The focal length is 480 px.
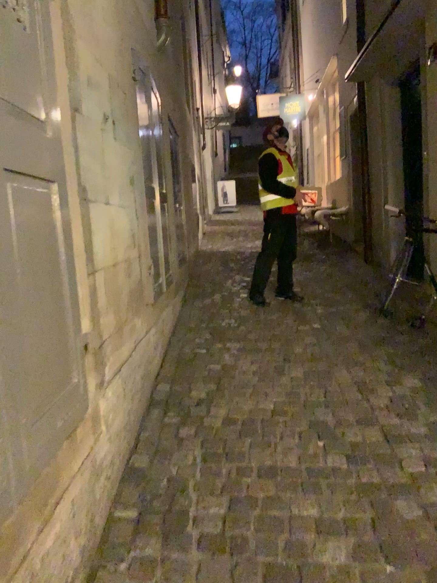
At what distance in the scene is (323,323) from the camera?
403cm

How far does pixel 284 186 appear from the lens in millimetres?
4645

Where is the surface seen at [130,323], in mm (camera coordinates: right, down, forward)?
(-463, 202, 2555)

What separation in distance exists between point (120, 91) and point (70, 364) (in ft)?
5.31

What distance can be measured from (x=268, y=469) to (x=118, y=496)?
630 millimetres

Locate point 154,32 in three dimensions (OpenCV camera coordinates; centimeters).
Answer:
(-53, -215, 412)

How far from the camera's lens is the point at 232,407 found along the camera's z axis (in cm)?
264

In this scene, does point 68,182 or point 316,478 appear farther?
point 316,478

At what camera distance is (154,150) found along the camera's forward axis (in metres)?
3.63

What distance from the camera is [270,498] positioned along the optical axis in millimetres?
1874

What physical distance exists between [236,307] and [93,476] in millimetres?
3085

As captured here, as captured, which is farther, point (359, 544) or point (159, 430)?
point (159, 430)

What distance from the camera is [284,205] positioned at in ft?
15.3

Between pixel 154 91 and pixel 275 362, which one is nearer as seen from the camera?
pixel 275 362

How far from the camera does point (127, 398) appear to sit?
218cm

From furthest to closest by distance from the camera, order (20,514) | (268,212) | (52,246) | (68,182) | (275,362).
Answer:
(268,212) > (275,362) > (68,182) > (52,246) > (20,514)

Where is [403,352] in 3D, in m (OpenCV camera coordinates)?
(1.25, 0.46, 3.27)

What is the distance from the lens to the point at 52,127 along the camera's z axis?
1454 millimetres

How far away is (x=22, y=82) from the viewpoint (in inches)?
50.4

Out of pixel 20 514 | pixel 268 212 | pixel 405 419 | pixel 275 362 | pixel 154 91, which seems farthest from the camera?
pixel 268 212

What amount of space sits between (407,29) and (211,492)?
4.22 meters

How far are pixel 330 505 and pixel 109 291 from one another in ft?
4.11

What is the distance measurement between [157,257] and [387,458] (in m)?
2.05
